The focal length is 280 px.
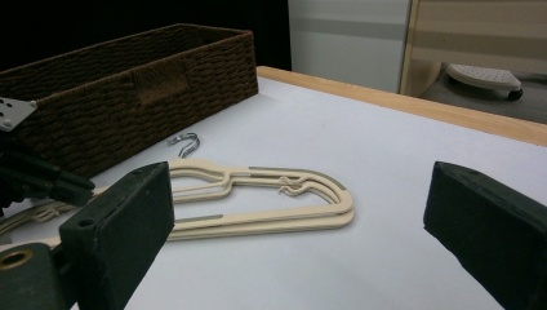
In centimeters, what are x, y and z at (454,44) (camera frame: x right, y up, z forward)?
(79.9, 48.4, 122.3)

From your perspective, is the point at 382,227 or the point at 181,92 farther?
the point at 181,92

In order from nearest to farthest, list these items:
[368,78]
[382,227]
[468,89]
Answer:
[382,227] < [368,78] < [468,89]

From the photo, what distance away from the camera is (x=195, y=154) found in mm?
421

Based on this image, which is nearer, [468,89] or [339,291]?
[339,291]

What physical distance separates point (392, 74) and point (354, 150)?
4.139ft

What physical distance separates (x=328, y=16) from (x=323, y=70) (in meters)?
0.300

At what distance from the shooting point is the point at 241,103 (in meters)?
0.537

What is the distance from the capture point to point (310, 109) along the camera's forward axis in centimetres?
48.6

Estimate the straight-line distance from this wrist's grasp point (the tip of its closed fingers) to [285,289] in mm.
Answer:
161

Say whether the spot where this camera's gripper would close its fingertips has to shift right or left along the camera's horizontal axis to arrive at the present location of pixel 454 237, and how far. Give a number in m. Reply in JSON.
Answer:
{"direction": "right", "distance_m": 0.046}

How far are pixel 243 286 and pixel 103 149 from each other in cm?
29.2

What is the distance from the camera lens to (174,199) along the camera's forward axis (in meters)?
0.334

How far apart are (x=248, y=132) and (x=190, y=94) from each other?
0.117 meters

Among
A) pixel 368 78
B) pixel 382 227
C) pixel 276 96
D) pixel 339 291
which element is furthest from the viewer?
pixel 368 78

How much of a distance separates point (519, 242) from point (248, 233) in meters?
0.240

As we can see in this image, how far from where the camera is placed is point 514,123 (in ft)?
1.335

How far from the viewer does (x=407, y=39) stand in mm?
1323

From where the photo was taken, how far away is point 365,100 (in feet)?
1.717

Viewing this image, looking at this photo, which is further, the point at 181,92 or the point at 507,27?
the point at 507,27

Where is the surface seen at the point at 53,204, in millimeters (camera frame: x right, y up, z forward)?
(-276, -63, 350)

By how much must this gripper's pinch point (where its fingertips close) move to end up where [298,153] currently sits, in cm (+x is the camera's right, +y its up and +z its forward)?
(2.6, 0.9, 27.4)

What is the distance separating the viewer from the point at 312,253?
0.844 feet

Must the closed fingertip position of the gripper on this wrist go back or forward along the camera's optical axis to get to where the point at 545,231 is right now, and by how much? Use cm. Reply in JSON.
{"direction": "back", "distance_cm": 5.2}

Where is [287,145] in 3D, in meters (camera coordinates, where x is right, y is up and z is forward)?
(0.020, 0.013, 0.406)

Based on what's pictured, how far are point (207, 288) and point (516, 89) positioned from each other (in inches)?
73.79

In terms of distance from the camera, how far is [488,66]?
118.4 centimetres
